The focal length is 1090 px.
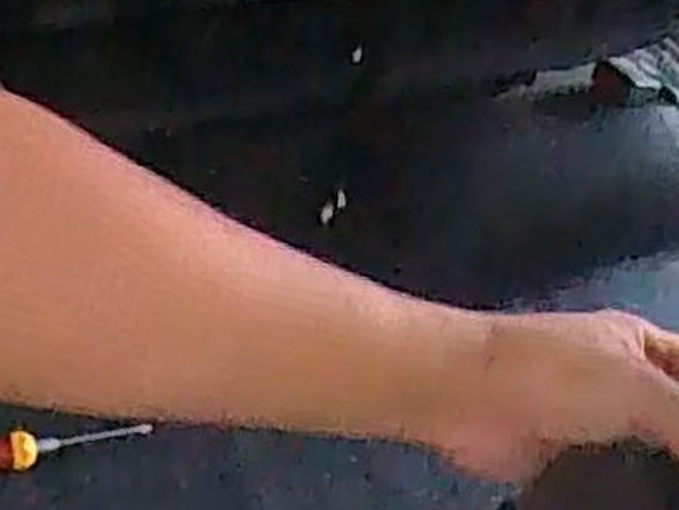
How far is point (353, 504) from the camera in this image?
838 mm

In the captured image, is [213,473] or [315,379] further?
[213,473]

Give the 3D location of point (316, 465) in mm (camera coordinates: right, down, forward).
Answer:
(-18, 161, 856)

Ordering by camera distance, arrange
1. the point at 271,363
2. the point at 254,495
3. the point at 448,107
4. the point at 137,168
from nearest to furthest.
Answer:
1. the point at 137,168
2. the point at 271,363
3. the point at 254,495
4. the point at 448,107

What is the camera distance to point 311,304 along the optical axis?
1.407 feet

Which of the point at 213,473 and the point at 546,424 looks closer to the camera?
the point at 546,424

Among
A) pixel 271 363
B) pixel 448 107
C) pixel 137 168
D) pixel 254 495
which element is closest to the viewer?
pixel 137 168

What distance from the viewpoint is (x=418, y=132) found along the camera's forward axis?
3.637 ft

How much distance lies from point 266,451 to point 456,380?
427 mm

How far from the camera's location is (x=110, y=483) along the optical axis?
32.76 inches

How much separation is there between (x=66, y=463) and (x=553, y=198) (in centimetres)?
59.7

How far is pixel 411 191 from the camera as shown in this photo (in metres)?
1.178

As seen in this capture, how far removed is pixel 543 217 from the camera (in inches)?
47.18

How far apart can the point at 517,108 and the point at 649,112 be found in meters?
0.160

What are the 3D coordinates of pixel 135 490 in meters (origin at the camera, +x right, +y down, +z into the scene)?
(-0.154, 0.178, 0.832)

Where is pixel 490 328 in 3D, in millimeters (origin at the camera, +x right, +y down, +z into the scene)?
(63, 30, 466)

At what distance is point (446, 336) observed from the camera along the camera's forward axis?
17.92 inches

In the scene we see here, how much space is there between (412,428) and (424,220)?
763mm

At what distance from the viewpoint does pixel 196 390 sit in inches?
16.20

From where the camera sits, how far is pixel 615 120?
1.142 metres

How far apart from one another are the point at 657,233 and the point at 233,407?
35.38 inches

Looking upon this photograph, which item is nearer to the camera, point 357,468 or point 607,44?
point 357,468
